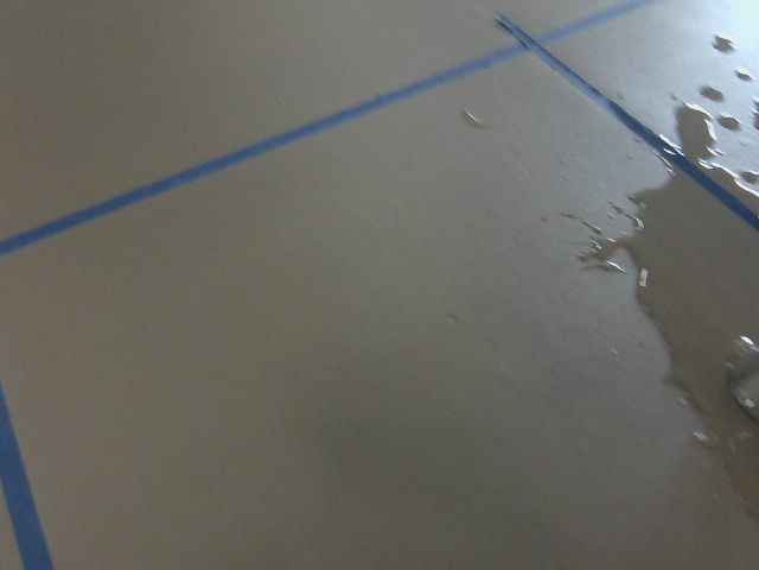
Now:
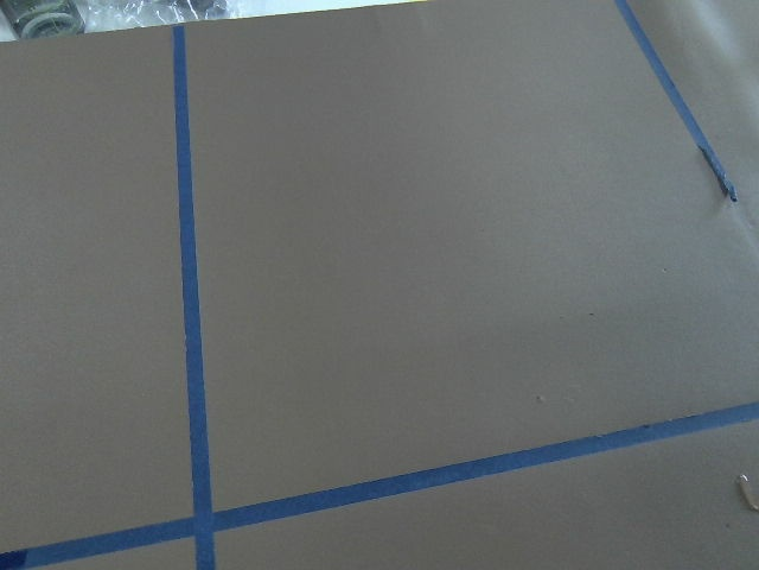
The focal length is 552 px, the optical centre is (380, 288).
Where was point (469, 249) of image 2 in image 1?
[201, 28]
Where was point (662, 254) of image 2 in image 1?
out of view
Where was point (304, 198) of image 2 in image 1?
[33, 27]
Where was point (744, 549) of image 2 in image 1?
[485, 155]
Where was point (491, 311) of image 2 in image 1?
[230, 61]
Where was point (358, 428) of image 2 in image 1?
[115, 163]
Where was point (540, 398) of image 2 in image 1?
[286, 105]
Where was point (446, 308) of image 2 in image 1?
[187, 68]
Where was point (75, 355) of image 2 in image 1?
out of view
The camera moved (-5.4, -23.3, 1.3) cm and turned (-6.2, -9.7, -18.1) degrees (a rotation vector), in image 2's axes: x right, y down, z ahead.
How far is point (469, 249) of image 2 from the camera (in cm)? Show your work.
Same point in image 1: (201, 28)
Lens distortion: small
With the camera's turn undone = (201, 28) rotated by (6.2, 9.7, 18.1) degrees = (391, -70)
Parallax in y = -70 − 249 = -319 px
Pixels from centre = -70 − 288 = -358 px
Depth = (focal length × move down − pixels from centre × move ahead) ÷ parallax = (552 × (-23.3) − (-358) × 1.3) ÷ (-319) = (-12861.6 − (-465.4)) ÷ (-319) = -12396.2 ÷ (-319) = 38.9 cm
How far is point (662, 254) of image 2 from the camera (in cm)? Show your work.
Same point in image 1: out of view, so can't triangulate
Estimated depth ≈ 39.1 cm
